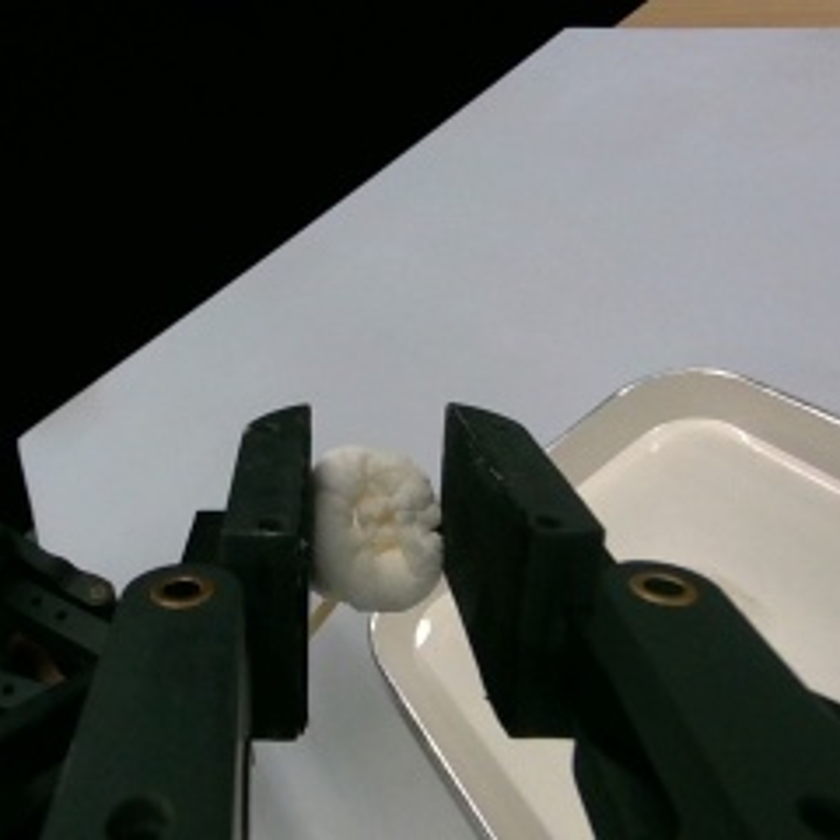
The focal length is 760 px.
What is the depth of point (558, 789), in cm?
20.2
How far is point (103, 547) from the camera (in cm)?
39.7
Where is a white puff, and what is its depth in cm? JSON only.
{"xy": [379, 544], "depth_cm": 9.1}
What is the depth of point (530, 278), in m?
0.372
